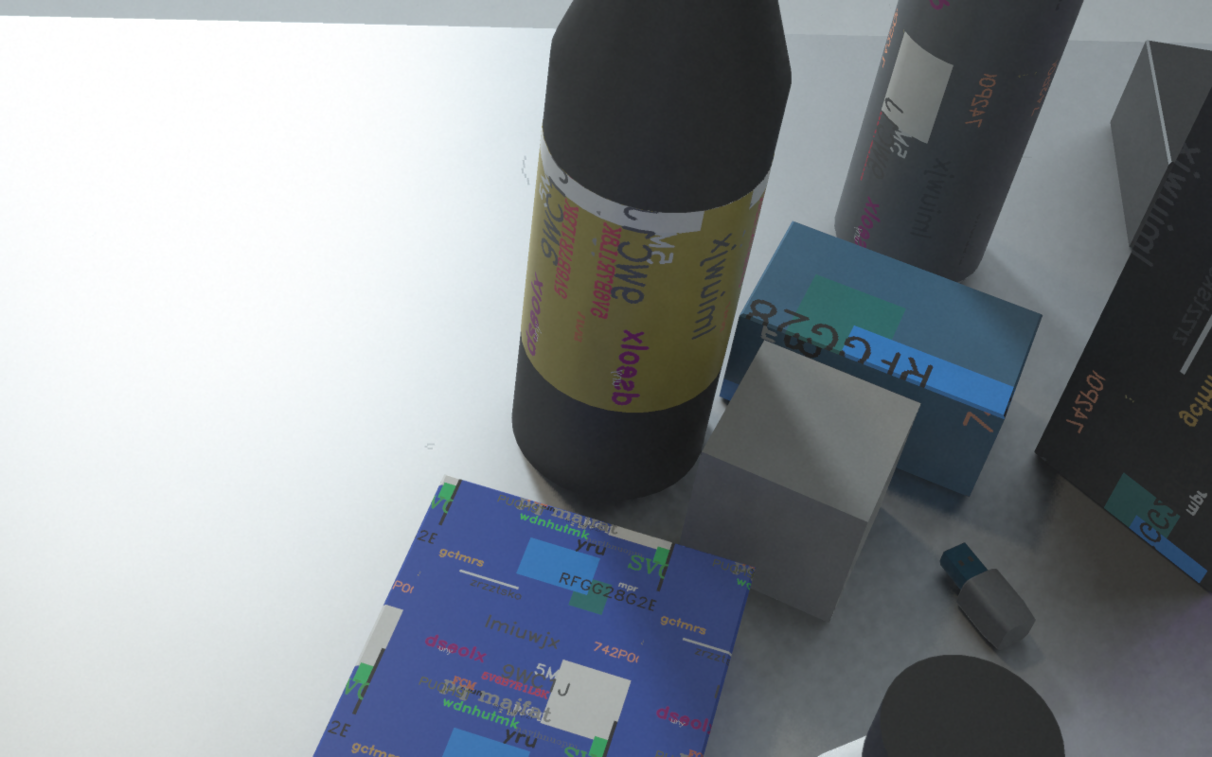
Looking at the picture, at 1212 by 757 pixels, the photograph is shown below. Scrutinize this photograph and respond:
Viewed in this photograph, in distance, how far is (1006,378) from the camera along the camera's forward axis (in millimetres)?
477

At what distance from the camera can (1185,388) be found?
0.452 meters

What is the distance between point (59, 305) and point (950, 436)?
278 mm

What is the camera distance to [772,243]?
56.2 cm

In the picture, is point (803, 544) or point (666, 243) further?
point (803, 544)

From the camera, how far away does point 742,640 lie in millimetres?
451

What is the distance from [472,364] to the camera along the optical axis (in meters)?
0.509

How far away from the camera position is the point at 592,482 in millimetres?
474

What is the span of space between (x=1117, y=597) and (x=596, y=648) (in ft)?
0.556

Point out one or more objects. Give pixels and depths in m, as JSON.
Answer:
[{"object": "plug", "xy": [988, 598], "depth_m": 0.455}]

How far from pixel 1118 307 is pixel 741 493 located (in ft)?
0.399

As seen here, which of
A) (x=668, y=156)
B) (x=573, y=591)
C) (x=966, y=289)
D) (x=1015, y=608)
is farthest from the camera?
(x=966, y=289)

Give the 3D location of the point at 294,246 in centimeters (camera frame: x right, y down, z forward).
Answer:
(-10.3, -4.4, 53.5)

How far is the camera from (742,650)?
17.67 inches

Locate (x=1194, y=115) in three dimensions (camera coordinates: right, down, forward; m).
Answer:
(0.209, -0.093, 0.572)

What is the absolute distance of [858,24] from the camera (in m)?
2.290

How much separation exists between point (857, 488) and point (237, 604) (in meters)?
0.171

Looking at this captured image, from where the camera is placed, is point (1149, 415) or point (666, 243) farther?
point (1149, 415)
